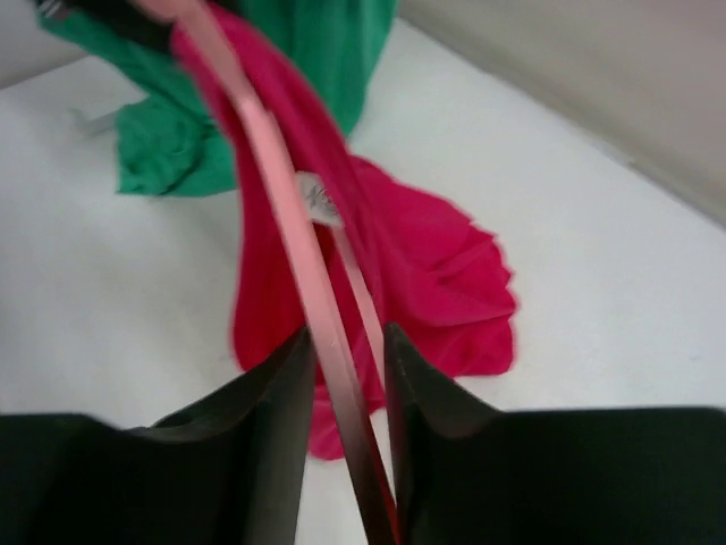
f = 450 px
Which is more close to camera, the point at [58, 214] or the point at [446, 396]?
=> Should be the point at [446, 396].
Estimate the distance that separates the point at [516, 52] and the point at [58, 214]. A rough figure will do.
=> My estimate is 63cm.
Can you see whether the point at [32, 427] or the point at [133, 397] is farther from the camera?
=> The point at [133, 397] is further.
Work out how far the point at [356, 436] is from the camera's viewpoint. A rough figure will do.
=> Its depth is about 11cm.
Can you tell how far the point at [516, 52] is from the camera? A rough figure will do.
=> Maybe 63cm.
